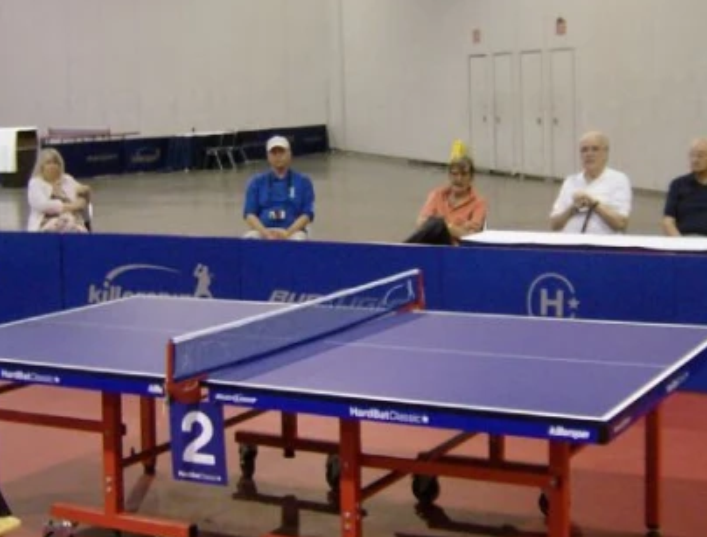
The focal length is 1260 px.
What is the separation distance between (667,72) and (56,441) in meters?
11.1

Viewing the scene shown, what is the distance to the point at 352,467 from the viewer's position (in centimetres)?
480

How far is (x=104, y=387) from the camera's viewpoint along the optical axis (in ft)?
16.3

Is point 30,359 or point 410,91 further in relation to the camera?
point 410,91

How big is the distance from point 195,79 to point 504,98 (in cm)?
997

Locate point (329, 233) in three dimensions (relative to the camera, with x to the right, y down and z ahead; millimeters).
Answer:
(-275, -415, 14857)

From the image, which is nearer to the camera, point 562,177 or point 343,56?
point 562,177

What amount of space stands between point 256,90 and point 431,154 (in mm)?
6011

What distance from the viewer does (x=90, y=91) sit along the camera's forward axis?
98.3 feet

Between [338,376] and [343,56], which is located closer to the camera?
[338,376]

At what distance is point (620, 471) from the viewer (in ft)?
20.8

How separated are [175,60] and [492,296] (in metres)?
21.5

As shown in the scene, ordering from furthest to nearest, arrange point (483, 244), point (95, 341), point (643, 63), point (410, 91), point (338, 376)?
point (410, 91)
point (643, 63)
point (483, 244)
point (95, 341)
point (338, 376)

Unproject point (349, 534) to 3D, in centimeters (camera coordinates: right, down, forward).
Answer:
(-1, 100, 481)

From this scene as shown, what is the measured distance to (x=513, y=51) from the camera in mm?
20097

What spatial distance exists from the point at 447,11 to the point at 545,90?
11.6ft

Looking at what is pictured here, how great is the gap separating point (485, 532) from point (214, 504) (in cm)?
135

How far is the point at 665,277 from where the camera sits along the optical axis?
25.6 feet

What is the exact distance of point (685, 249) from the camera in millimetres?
8012

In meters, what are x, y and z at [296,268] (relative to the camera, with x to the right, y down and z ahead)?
(-0.41, 0.00, 9.10)

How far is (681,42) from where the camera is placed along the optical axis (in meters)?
15.8

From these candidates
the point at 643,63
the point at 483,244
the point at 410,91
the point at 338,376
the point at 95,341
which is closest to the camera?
the point at 338,376

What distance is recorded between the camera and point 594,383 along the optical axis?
177 inches
